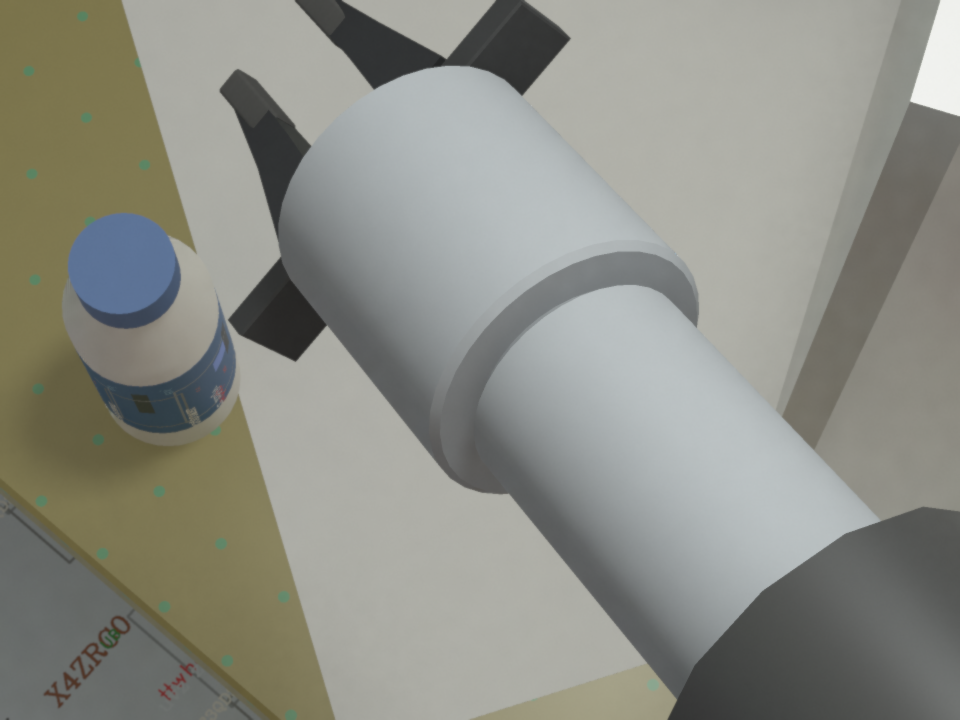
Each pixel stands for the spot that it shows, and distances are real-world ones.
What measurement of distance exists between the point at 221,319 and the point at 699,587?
35.8 cm

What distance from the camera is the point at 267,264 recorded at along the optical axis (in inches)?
30.91

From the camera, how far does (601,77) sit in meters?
0.805

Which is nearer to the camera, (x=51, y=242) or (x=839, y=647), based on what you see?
(x=839, y=647)

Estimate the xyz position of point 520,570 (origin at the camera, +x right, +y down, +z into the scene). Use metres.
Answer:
(0.013, 0.066, 0.753)

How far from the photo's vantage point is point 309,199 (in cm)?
45.1

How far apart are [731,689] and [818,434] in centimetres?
32.3

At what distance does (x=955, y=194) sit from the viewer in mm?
778

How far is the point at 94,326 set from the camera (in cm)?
68.3

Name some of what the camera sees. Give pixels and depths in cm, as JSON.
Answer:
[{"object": "bottle", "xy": [150, 330], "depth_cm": 68.2}]

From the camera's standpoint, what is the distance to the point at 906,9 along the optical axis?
0.707m

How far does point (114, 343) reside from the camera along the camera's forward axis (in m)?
0.685

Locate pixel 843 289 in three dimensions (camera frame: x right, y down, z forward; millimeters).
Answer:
(86, -17, 568)

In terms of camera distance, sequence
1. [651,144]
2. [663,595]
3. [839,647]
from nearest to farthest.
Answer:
1. [839,647]
2. [663,595]
3. [651,144]

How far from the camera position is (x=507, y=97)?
0.457 metres

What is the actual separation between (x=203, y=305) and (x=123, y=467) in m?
0.092

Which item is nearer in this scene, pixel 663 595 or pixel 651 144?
pixel 663 595

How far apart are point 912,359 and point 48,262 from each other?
282 mm
